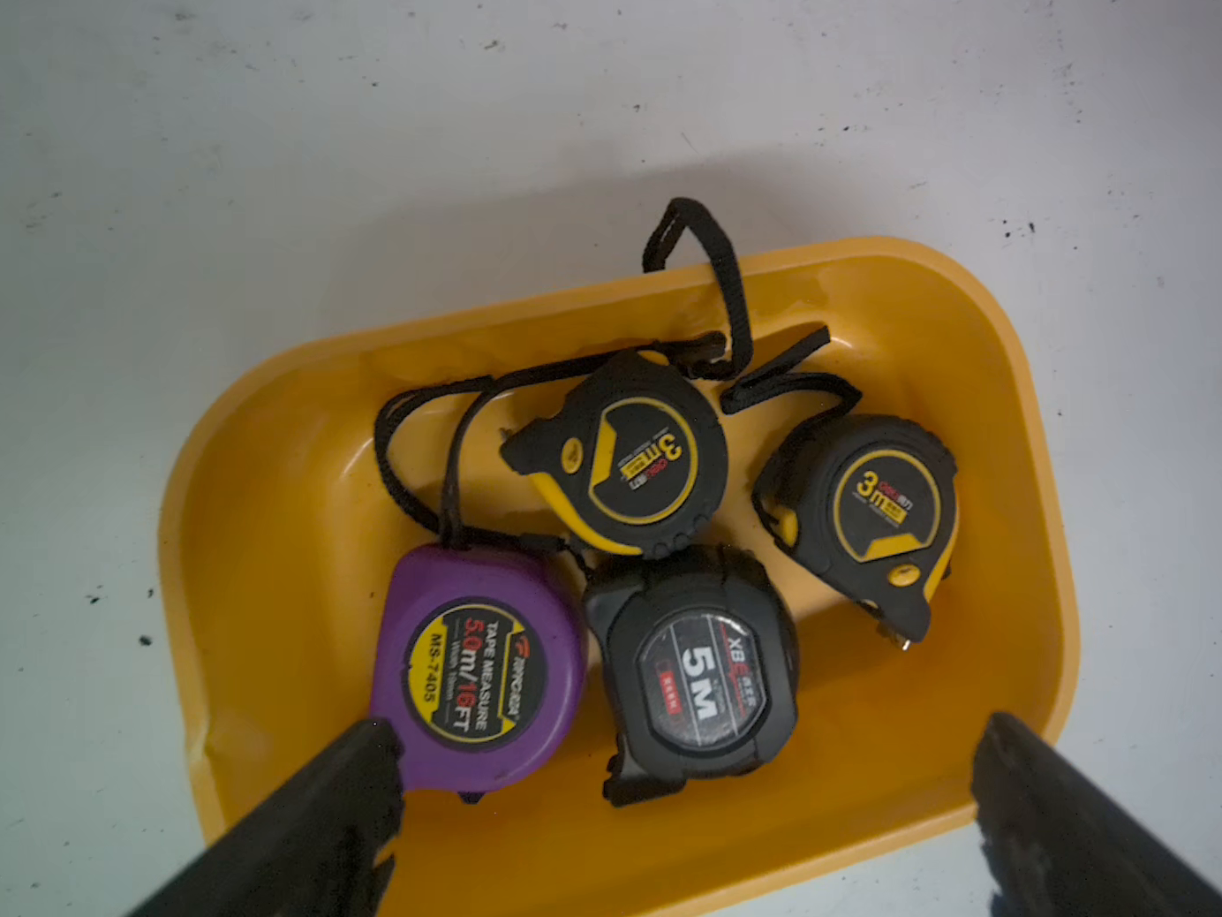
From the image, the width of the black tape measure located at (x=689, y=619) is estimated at 6.2 centimeters.
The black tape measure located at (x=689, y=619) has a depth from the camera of 18.8 centimeters.
